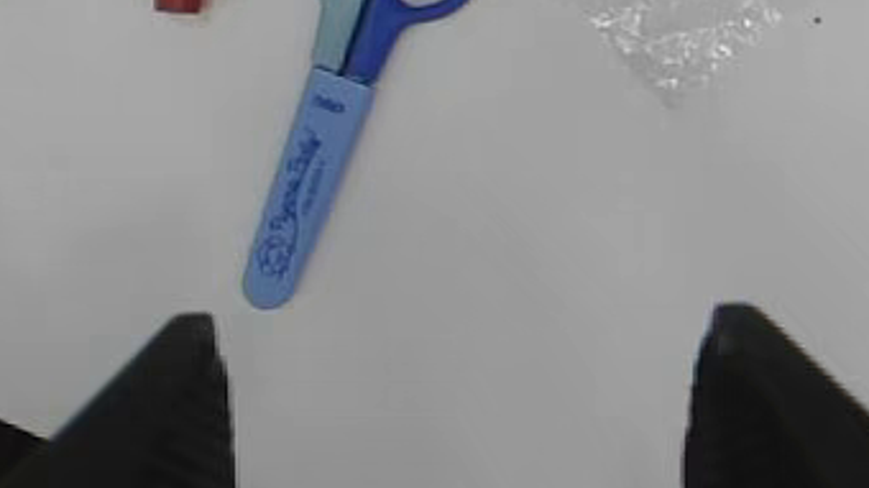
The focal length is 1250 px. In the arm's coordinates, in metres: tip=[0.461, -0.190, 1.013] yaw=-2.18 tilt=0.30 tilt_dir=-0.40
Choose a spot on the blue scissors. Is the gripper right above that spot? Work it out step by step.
Blue scissors: at (369, 29)
Where the gripper would land: (488, 66)
Offset right in the picture ~ -0.033 m
Offset up in the picture ~ 0.010 m
Picture right, in the arm's axes = (cos(yaw), sin(yaw)) = (cos(-2.18), sin(-2.18)) = (-0.572, -0.820)
Picture up, in the arm's axes = (-sin(yaw), cos(yaw)) = (0.820, -0.572)
Move = offset right * picture right + offset up * picture up = -0.033 * (-0.572, -0.820) + 0.010 * (0.820, -0.572) = (0.027, 0.021) m
Target = tip + move = (0.461, -0.190) + (0.027, 0.021) = (0.488, -0.169) m
Length of the move = sqrt(0.027**2 + 0.021**2) = 0.034 m
Lined up (within 0.02 m)? 0.034 >= 0.02, so no
